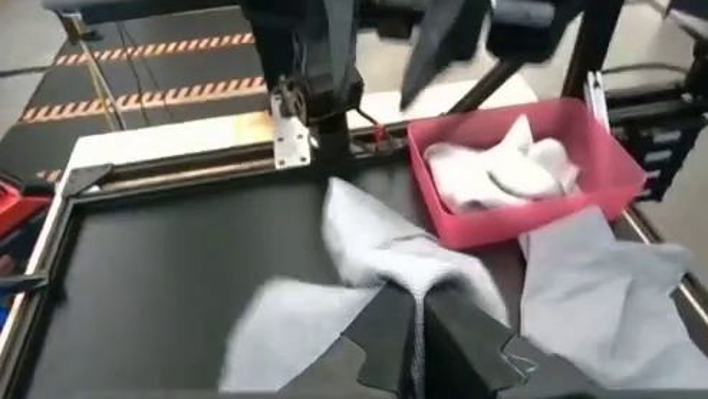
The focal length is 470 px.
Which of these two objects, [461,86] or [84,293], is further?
[461,86]

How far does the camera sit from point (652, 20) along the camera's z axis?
9.204 feet

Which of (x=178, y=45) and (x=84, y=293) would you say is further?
(x=178, y=45)

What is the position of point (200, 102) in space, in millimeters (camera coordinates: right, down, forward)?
(-767, -484, 2372)

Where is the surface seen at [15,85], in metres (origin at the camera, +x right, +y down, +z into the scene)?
(-1.881, -0.633, 2.656)

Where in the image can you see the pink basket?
(583, 187)

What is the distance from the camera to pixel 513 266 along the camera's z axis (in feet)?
1.772

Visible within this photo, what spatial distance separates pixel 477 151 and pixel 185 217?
1.380ft

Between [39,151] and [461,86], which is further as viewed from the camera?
[39,151]

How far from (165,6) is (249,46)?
6.481 feet

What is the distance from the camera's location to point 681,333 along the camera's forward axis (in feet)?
1.470

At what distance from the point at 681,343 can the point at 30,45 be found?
3636mm

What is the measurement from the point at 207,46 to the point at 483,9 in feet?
9.312

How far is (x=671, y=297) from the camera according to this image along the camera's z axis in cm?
49.4

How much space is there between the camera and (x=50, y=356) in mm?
502

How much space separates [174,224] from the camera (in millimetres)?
626

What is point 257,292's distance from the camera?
54.1 centimetres

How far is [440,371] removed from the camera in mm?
81
